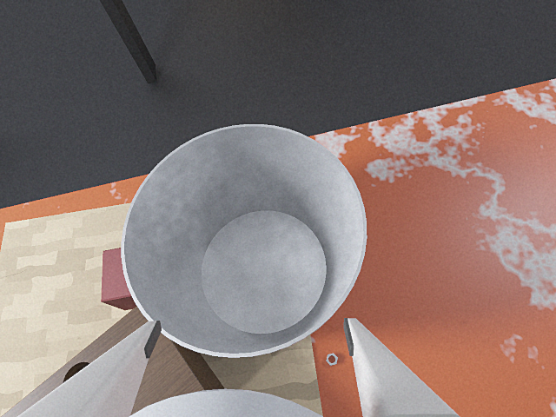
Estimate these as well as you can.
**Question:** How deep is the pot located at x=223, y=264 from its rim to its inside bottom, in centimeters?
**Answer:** 11.9

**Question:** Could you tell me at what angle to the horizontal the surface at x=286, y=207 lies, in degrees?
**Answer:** 73

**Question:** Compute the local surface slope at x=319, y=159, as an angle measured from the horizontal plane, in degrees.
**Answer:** 84

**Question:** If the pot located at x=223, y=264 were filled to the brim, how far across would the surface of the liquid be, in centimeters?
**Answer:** 17.9

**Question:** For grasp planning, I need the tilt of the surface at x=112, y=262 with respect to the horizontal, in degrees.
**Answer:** 0

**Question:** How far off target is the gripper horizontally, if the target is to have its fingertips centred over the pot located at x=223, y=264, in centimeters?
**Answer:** 8.5

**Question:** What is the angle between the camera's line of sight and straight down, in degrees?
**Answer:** 25

